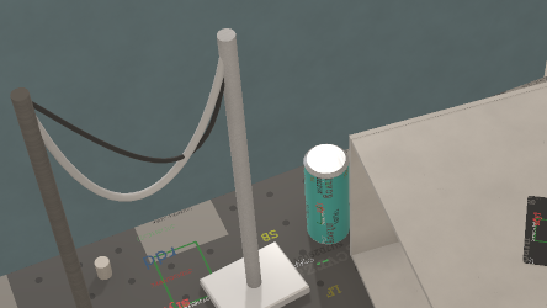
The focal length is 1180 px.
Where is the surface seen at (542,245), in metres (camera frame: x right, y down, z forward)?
(0.267, 0.091, 1.163)

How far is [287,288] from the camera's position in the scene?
1.391 m

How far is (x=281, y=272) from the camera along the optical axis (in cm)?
140.7

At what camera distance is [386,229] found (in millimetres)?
1412

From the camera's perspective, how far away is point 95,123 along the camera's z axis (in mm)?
1735

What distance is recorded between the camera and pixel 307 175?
136.6cm

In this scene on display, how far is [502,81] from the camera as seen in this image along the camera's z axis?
6.793 ft

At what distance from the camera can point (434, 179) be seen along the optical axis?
1.228 metres

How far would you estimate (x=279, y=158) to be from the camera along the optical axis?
1.964 metres
